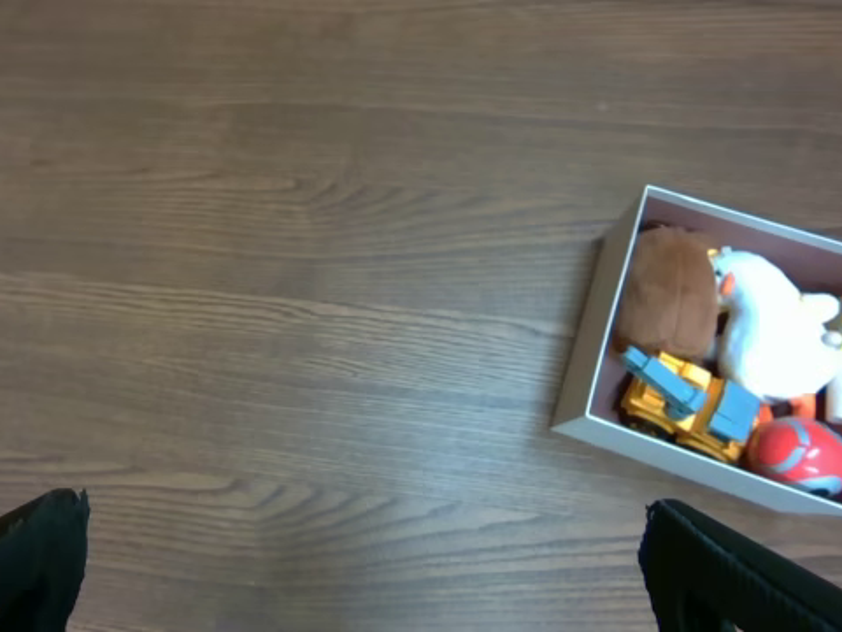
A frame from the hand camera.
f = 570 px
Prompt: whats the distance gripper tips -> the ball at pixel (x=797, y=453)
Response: 16.3 inches

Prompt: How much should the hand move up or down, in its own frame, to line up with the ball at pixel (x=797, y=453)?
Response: down 7.1 inches

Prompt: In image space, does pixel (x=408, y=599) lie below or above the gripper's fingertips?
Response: below

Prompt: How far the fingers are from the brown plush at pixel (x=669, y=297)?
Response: 15.5 inches

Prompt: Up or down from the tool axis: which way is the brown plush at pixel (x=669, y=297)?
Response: down

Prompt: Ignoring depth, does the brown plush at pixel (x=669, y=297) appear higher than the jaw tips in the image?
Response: yes

